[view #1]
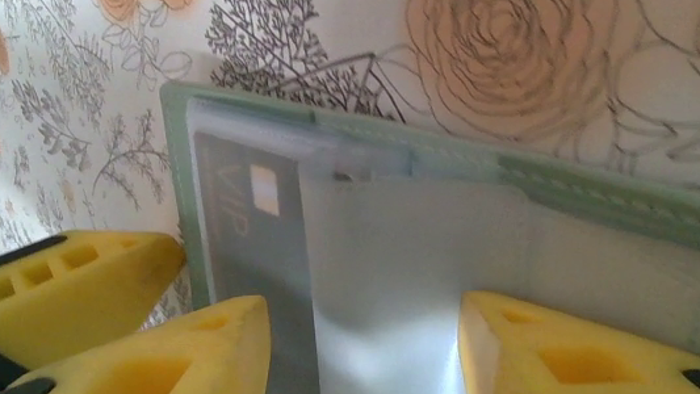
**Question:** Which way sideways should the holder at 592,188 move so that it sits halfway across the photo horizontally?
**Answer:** left

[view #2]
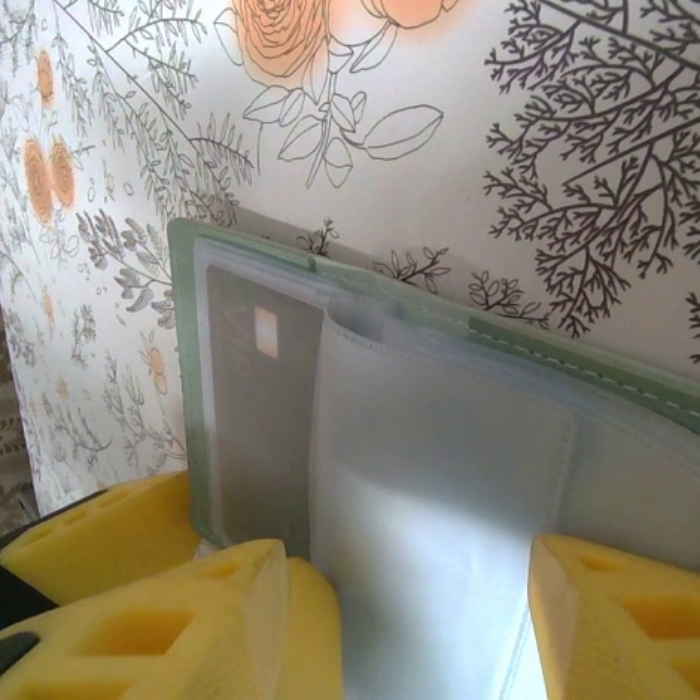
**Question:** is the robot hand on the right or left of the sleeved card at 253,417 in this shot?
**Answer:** right

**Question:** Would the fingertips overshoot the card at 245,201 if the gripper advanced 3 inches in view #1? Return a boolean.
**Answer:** true

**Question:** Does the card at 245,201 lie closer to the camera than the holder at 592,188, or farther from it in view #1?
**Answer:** farther

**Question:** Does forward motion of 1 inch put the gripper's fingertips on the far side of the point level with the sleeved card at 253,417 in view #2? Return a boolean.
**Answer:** false

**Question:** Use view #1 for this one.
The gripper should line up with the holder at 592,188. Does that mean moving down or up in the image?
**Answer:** up

